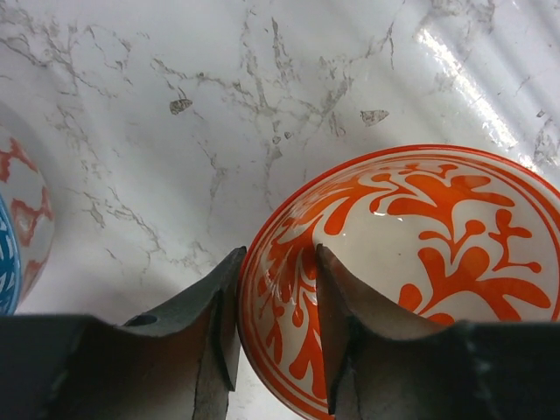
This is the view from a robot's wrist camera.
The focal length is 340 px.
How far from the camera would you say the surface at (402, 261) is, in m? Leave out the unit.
0.153
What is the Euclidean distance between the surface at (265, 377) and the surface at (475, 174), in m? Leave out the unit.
0.104
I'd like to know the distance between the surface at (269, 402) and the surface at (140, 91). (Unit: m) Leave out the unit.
0.186
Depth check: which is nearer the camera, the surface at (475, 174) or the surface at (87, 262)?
surface at (475, 174)
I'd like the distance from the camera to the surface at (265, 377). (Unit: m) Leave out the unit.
0.123
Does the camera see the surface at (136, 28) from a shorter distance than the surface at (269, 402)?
Yes.
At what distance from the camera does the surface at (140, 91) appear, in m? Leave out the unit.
0.151
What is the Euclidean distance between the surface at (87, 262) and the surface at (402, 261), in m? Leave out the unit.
0.161
